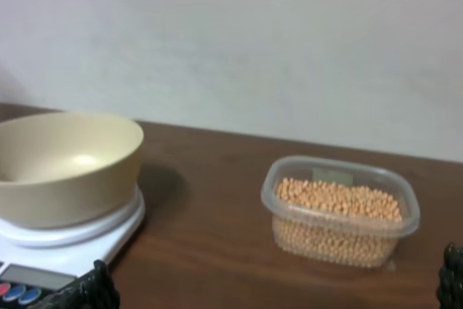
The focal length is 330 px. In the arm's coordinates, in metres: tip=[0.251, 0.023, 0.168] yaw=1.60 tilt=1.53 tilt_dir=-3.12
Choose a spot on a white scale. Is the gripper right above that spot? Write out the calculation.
White scale: pixel (12, 262)
Spot straight below the gripper: below the picture
Error right in the picture ≈ -0.219 m
Error up in the picture ≈ 0.153 m
Picture right, in the arm's axes = (cos(yaw), sin(yaw)) = (cos(1.60), sin(1.60)) = (-0.029, 1.000)
Picture up, in the arm's axes = (-sin(yaw), cos(yaw)) = (-1.000, -0.029)
Move = error right × picture right + error up × picture up = -0.219 × (-0.029, 1.000) + 0.153 × (-1.000, -0.029) = (-0.147, -0.223) m
Goal = tip + move = (0.251, 0.023) + (-0.147, -0.223) = (0.104, -0.200) m
Distance to move = √((-0.147)² + (-0.223)²) = 0.267 m
Lined up (within 0.02 m)? 0.267 ≥ 0.02, so no
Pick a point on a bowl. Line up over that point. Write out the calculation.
Bowl: pixel (45, 167)
Spot straight below the gripper: below the picture
Error right in the picture ≈ -0.253 m
Error up in the picture ≈ 0.272 m
Picture right, in the arm's axes = (cos(yaw), sin(yaw)) = (cos(1.60), sin(1.60)) = (-0.029, 1.000)
Picture up, in the arm's axes = (-sin(yaw), cos(yaw)) = (-1.000, -0.029)
Move = error right × picture right + error up × picture up = -0.253 × (-0.029, 1.000) + 0.272 × (-1.000, -0.029) = (-0.265, -0.261) m
Goal = tip + move = (0.251, 0.023) + (-0.265, -0.261) = (-0.014, -0.238) m
Distance to move = √((-0.265)² + (-0.261)²) = 0.372 m
Lined up already (within 0.02 m)? 0.372 ≥ 0.02, so no
